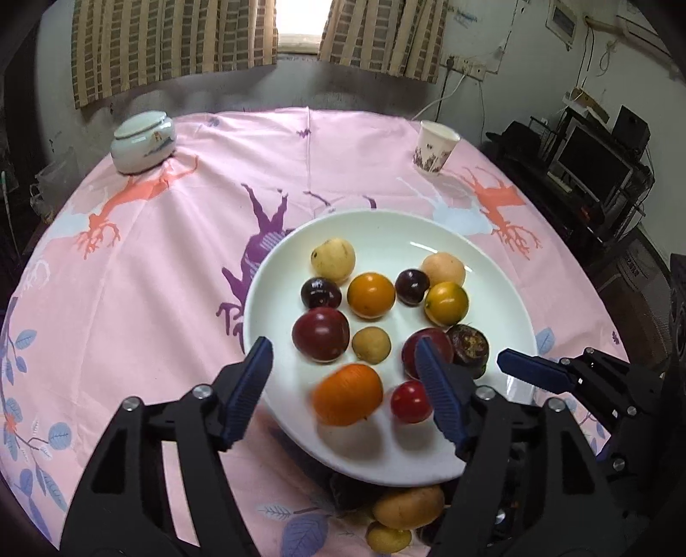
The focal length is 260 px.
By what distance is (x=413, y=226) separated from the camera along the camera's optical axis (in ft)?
0.922

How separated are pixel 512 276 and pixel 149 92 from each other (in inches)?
51.47

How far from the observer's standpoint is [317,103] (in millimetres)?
923

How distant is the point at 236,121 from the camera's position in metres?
0.475

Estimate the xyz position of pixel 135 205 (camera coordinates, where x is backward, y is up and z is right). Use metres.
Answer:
(-0.282, 0.095, -0.297)

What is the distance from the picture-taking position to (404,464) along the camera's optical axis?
0.447 ft

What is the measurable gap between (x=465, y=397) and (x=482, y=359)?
0.131m

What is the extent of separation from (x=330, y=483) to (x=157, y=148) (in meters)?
0.508

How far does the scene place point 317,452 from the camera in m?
0.125

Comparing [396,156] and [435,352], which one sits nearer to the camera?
[435,352]

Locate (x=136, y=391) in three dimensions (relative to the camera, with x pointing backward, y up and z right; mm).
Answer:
(-148, -97, -168)

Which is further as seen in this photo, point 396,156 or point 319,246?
point 396,156

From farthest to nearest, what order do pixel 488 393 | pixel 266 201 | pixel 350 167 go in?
pixel 350 167, pixel 266 201, pixel 488 393

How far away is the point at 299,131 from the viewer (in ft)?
1.495

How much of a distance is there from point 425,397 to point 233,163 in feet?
1.320

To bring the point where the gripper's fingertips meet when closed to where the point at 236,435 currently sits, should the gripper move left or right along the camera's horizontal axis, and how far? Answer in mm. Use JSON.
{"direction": "left", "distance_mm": 33}

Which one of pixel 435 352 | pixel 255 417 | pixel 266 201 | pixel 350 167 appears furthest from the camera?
pixel 350 167

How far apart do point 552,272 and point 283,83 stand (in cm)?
106.3

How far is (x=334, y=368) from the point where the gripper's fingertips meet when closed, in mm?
71

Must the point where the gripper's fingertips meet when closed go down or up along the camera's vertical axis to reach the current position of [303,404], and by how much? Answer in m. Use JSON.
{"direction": "down", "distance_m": 0.055}

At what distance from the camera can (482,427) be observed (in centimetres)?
6.0

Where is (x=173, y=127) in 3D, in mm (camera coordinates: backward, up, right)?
(-360, 270, -314)

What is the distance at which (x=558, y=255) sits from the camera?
0.328m

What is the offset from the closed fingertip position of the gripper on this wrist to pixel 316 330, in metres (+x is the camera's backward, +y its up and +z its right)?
(-0.039, -0.004, -0.017)

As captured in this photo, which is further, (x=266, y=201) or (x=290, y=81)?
(x=290, y=81)

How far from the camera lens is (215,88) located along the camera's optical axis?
769mm

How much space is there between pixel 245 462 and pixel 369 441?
8.9cm
